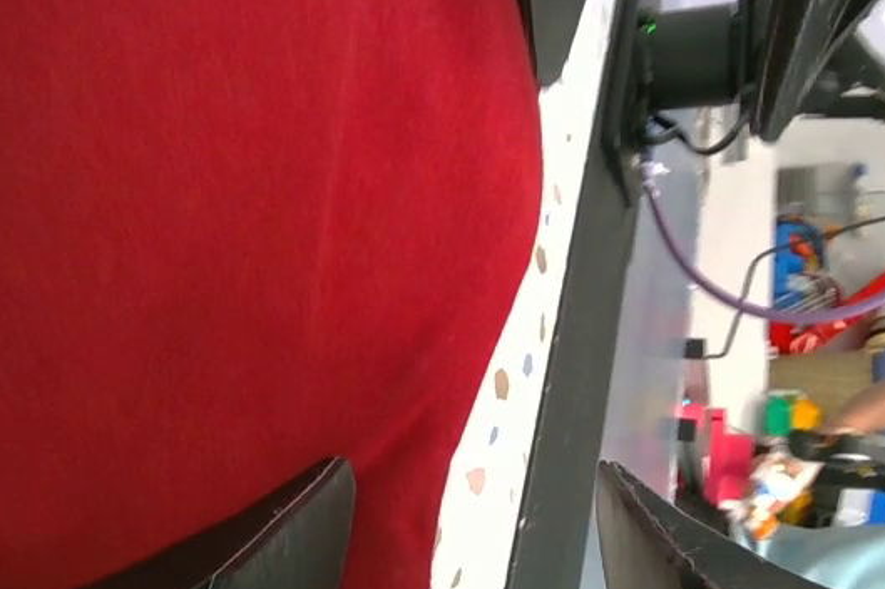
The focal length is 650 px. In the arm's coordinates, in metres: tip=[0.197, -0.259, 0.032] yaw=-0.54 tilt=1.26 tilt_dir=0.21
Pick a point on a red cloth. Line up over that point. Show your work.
Red cloth: at (251, 174)
Going straight down, the gripper lands at: (373, 459)
Offset right in the image ~ -0.037 m
Offset up in the image ~ 0.062 m
Image right, in the arm's axes = (cos(yaw), sin(yaw)) = (cos(-0.54), sin(-0.54)) = (0.858, -0.514)
Image up, in the arm's axes = (-sin(yaw), cos(yaw)) = (0.514, 0.858)
Move = offset right * image right + offset up * image up = -0.037 * (0.858, -0.514) + 0.062 * (0.514, 0.858) = (0.000, 0.072) m
Target = tip + move = (0.197, -0.259) + (0.000, 0.072) = (0.197, -0.187) m
Distance to move = sqrt(0.000**2 + 0.072**2) = 0.072 m
Lined up before moving (within 0.02 m)? 0.072 >= 0.02, so no
